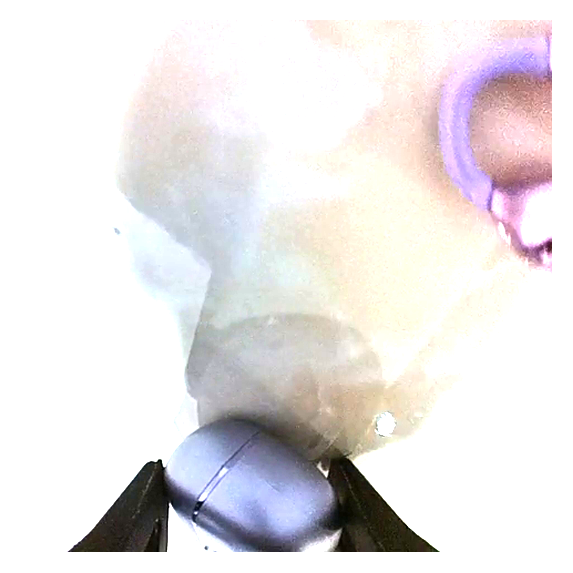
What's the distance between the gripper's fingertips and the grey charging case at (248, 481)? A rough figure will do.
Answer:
Around 0.02 m, I'd say.
